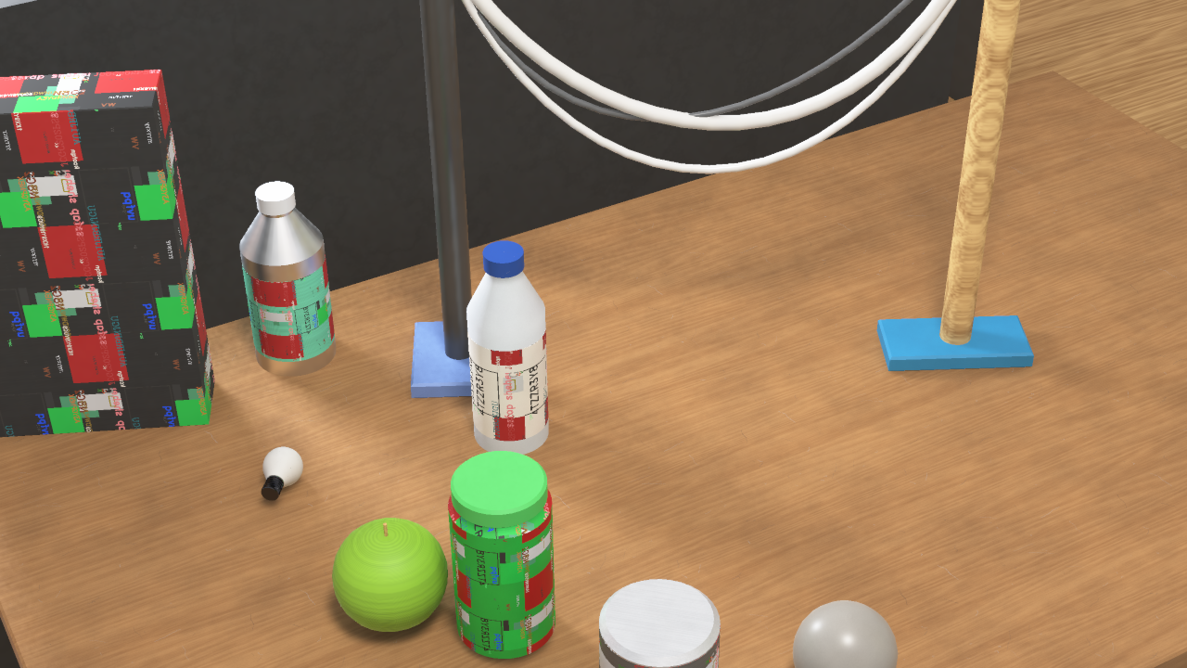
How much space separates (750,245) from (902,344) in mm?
207

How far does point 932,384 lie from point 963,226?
5.32 inches

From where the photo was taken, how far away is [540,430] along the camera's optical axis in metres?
1.359

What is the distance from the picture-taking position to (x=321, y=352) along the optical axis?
1.443 meters

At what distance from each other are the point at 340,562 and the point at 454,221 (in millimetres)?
305

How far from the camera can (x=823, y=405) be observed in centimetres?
140.6

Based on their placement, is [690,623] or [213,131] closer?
[690,623]

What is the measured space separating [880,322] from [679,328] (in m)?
0.170

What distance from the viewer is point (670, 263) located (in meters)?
1.573

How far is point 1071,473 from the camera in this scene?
4.388 ft

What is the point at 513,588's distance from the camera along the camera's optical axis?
1142 millimetres

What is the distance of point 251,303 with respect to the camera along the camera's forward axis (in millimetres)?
1416

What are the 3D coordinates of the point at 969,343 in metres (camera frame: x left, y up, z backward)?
(-0.311, -0.008, -1.447)

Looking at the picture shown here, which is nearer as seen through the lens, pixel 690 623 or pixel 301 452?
pixel 690 623

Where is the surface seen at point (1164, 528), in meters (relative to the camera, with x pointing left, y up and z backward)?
(-0.419, -0.143, -1.287)

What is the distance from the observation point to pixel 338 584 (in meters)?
1.181

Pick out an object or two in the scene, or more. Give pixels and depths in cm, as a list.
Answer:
- jar (503, 554): 112.3 cm

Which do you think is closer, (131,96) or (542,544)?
(542,544)
